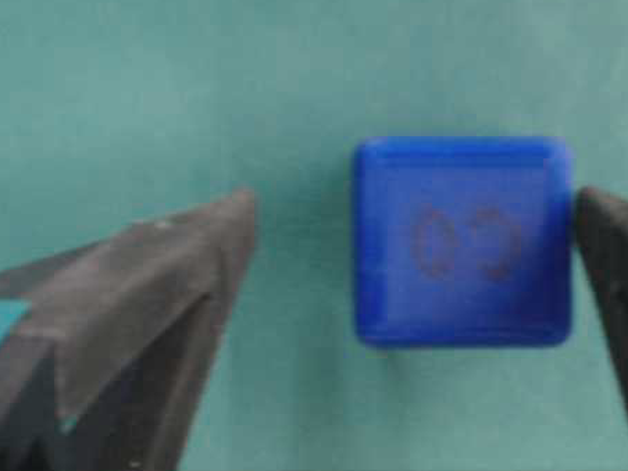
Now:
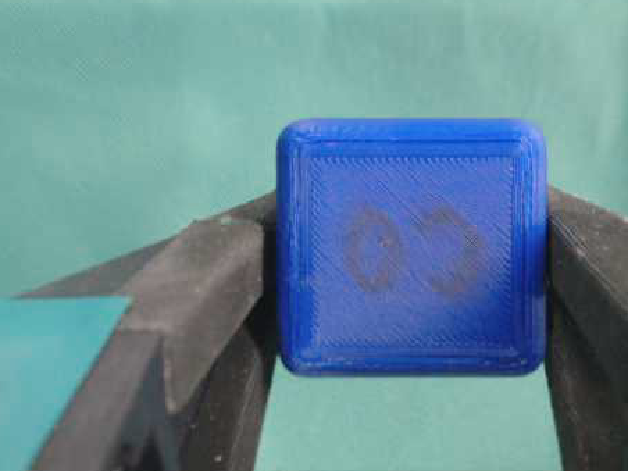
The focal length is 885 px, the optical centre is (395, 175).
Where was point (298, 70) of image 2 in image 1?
[286, 27]
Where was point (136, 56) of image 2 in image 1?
[66, 10]
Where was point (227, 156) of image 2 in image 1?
[190, 146]
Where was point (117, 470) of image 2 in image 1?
on the gripper
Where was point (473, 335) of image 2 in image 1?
moved
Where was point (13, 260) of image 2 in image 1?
out of view
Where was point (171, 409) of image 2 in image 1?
on the gripper
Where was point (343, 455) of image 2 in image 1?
out of view
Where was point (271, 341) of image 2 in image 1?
on the gripper
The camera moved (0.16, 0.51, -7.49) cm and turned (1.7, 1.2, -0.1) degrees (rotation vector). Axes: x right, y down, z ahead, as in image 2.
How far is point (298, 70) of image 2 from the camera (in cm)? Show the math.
Same point in image 1: (286, 27)
Lens distortion: small
Corrected for the turn = (286, 27) rotated by (-1.7, -1.2, 0.1) degrees = (268, 53)
Parallax in x = 268 - 298 = -30 px
Pixels from centre = 268 - 395 = -127 px
Depth = (focal length * move right - pixels from centre * move ahead) / parallax = (885 * 0.16 - (-127) * (-7.49)) / (-30) = (141.6 - 951.23) / (-30) = -809.63 / (-30) = 27.0 cm
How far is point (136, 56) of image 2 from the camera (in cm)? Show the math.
Same point in image 1: (66, 10)
Lens distortion: small
Corrected for the turn = (66, 10) rotated by (-1.7, -1.2, 0.1) degrees = (47, 35)
Parallax in x = 47 - 136 = -89 px
Pixels from centre = 47 - 395 = -348 px
Depth = (focal length * move right - pixels from centre * move ahead) / parallax = (885 * 0.16 - (-348) * (-7.49)) / (-89) = (141.6 - 2606.52) / (-89) = -2464.92 / (-89) = 27.7 cm
